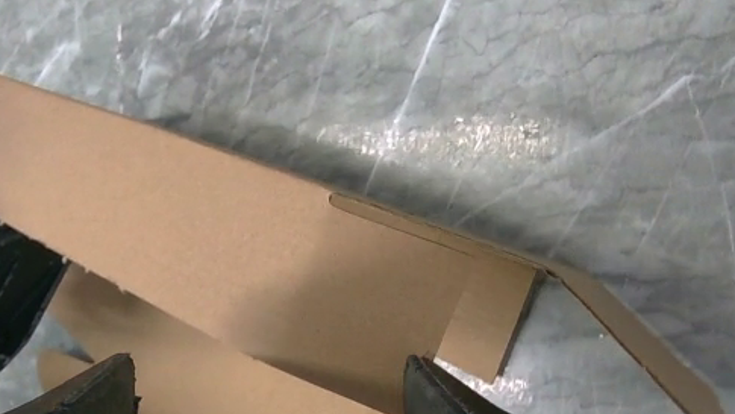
what sideways move puts the gripper in line with the brown cardboard paper box near column 238, row 261? -> left by 1.0 cm
How far does the camera sit from the brown cardboard paper box near column 238, row 261? -> about 17.6 cm
